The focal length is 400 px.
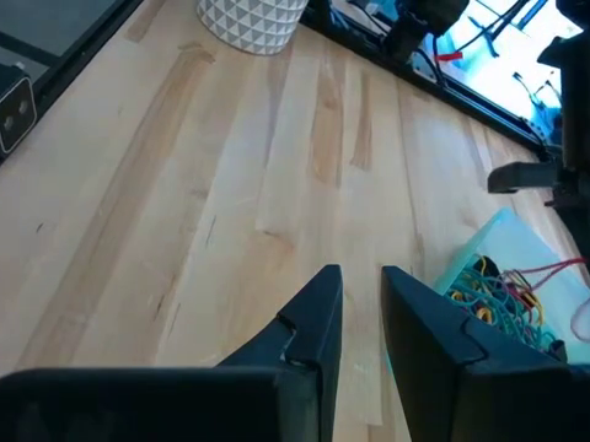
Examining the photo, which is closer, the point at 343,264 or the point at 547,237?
the point at 343,264

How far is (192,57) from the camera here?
0.463 metres

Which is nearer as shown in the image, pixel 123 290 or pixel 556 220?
pixel 123 290

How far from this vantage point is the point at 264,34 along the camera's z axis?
49.7cm

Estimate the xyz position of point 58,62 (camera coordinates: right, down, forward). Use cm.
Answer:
(-21.0, -14.2, 37.5)

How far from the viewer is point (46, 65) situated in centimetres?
36.7

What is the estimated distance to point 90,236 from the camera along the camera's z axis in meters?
0.298

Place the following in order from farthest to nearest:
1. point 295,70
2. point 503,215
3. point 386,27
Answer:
point 386,27, point 295,70, point 503,215

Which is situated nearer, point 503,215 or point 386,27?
point 503,215

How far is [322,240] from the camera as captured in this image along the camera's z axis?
0.390 metres

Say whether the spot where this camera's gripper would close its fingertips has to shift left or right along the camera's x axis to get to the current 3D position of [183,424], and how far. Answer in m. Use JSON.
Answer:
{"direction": "left", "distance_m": 0.030}

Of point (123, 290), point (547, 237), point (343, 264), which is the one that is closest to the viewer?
point (123, 290)

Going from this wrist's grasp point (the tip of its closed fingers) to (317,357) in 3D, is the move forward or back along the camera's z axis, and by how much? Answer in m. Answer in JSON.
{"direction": "back", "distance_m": 0.047}

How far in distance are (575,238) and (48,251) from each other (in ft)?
1.335

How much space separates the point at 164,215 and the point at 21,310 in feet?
0.373

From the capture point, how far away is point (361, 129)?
20.95 inches

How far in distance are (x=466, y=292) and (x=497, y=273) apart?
0.238 ft

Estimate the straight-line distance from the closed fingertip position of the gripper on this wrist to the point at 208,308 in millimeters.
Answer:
218

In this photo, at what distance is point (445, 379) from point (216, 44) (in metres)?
0.511

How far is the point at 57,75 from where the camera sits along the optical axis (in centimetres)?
36.6

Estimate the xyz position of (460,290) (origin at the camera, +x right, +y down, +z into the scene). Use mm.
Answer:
(172, 72, 404)

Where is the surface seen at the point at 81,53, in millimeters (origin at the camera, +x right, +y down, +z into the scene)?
(-200, -158, 394)

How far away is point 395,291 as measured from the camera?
0.293 ft

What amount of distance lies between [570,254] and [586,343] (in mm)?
208

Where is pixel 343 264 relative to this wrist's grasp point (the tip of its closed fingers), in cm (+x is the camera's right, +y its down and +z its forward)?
(2.7, 2.4, 27.6)

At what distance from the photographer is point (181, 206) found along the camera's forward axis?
1.130 ft

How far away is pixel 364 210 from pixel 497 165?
35.4 centimetres
